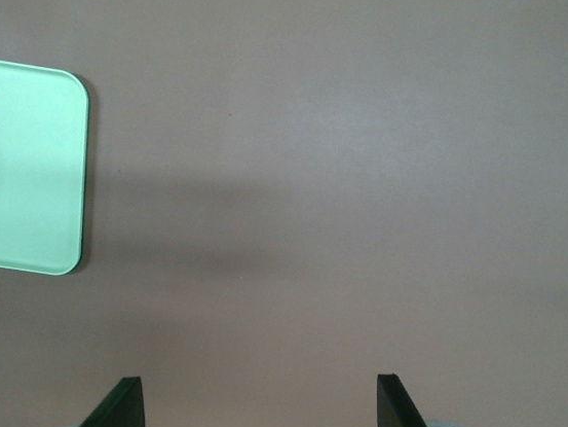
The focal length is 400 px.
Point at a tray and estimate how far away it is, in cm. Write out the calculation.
Position in the image: (21, 112)
Endpoints: (14, 268), (22, 65)
Apparent size = √((22 − 14)² + (268 − 65)²) = 203 px
Physical size ≈ 26.7 cm
Distance from the camera = focal length × physical size / apparent size = 400 × 26.7 / 203 = 52.6 cm
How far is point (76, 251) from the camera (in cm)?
53.6
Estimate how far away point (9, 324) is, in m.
0.56
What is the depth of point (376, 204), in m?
0.52
